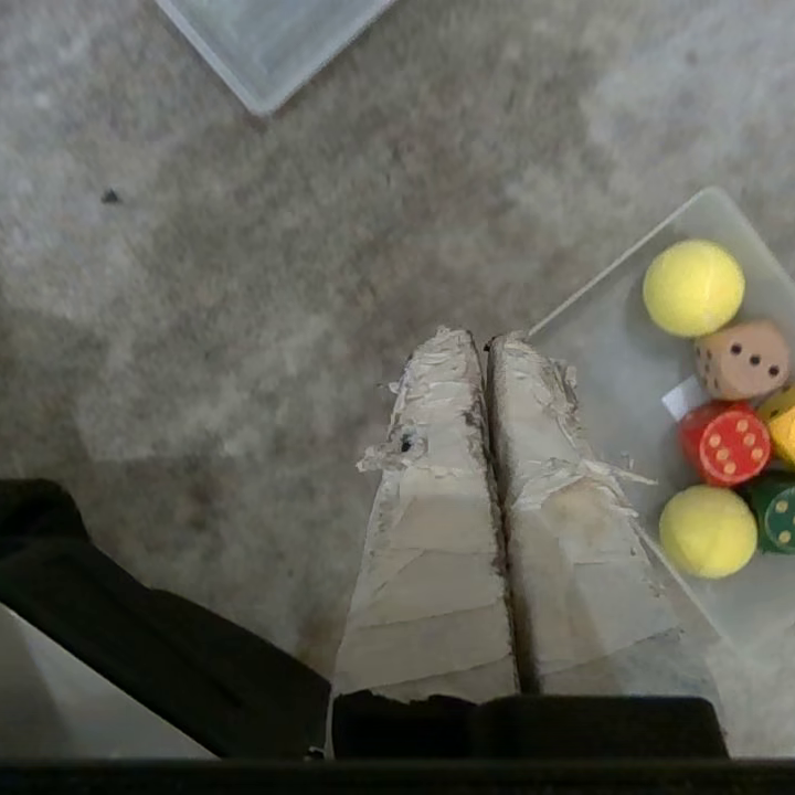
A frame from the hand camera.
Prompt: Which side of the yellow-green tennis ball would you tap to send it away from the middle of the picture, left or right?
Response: left

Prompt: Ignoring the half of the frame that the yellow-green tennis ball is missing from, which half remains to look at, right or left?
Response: right

